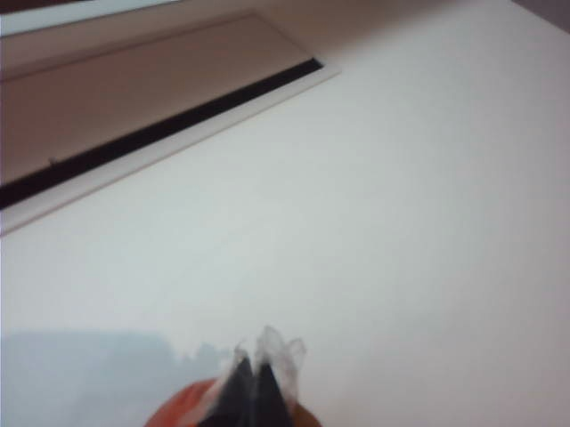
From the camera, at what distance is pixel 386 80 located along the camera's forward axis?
38.7cm

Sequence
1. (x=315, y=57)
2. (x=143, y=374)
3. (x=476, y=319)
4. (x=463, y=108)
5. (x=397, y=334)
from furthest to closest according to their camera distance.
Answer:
(x=463, y=108)
(x=315, y=57)
(x=476, y=319)
(x=397, y=334)
(x=143, y=374)

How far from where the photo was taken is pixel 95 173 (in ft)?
0.740

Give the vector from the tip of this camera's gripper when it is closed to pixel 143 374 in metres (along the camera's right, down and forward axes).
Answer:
(-0.054, 0.030, 0.077)

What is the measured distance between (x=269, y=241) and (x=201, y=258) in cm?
4.0

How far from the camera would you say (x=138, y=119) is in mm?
260

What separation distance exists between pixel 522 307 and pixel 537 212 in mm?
106

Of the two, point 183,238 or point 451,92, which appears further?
point 451,92

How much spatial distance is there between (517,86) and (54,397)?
0.519 metres

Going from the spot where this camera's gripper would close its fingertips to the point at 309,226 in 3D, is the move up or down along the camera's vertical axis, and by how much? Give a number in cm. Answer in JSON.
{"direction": "up", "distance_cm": 3.1}

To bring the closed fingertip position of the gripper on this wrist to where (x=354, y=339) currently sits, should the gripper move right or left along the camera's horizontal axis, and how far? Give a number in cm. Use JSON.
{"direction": "right", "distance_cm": 4.2}

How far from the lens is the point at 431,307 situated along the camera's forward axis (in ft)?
0.781

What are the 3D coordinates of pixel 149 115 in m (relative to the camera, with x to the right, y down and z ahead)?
(-0.094, -0.065, 0.265)

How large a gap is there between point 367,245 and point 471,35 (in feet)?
1.361

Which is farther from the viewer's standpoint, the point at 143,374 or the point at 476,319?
the point at 476,319

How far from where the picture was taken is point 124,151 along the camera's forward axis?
24.1cm

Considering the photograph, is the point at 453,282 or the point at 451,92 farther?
the point at 451,92

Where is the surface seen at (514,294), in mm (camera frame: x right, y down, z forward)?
(144, 52, 264)

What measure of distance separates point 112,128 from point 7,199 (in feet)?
0.239

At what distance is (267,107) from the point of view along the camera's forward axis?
30.8 centimetres

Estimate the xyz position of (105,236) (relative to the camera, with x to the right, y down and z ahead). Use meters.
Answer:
(-0.094, 0.011, 0.205)

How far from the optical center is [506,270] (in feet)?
0.906

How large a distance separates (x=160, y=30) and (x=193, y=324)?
0.816 ft

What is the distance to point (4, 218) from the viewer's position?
7.66 inches

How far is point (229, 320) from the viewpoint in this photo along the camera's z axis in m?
0.197

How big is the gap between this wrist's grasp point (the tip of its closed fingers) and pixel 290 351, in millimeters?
106

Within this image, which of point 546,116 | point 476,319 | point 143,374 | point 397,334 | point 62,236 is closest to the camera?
point 143,374
